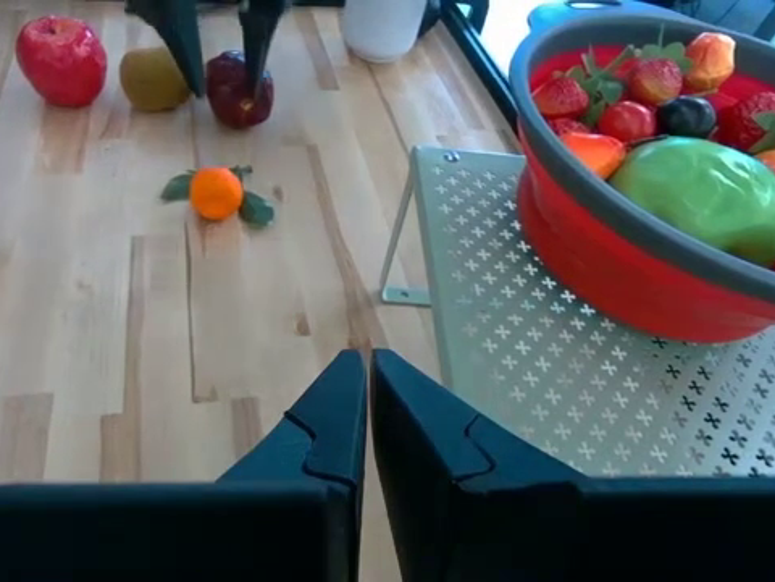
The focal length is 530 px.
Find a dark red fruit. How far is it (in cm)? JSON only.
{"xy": [627, 123], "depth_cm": 24.1}
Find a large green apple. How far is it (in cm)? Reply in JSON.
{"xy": [695, 183], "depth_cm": 20.8}
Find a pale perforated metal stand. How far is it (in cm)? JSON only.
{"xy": [633, 403], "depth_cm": 22.5}
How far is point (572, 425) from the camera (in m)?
0.22
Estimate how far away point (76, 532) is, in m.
0.04
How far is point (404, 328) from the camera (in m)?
0.40
